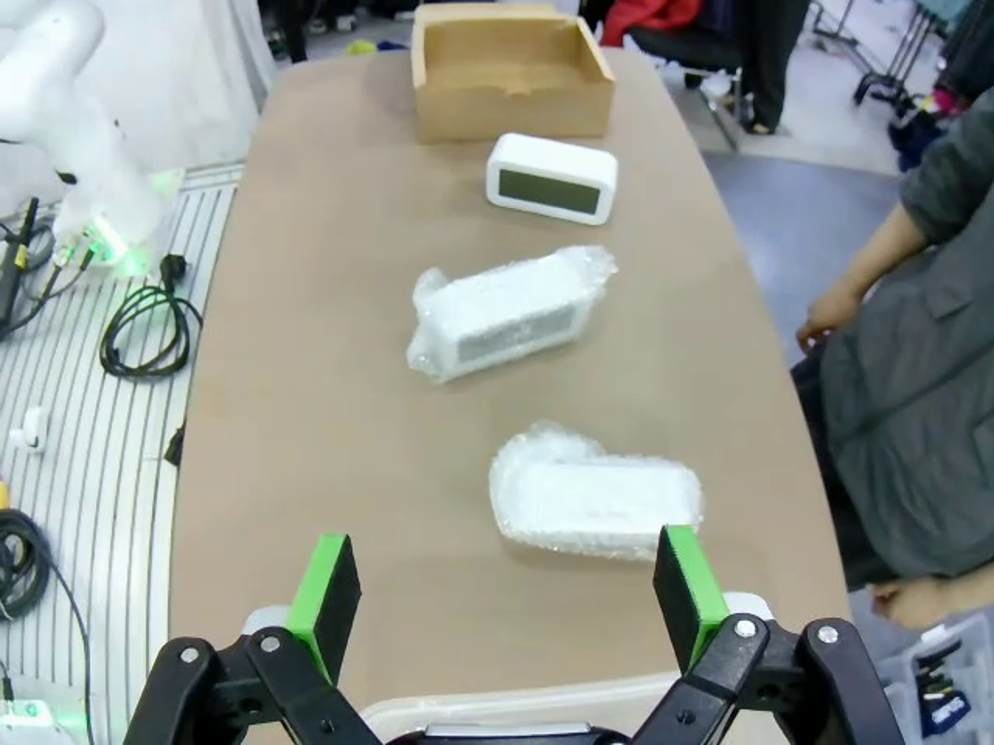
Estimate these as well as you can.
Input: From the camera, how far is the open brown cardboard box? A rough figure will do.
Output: 75 centimetres.
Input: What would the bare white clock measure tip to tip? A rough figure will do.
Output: 14 centimetres.
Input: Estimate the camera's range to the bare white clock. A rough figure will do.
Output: 56 centimetres.
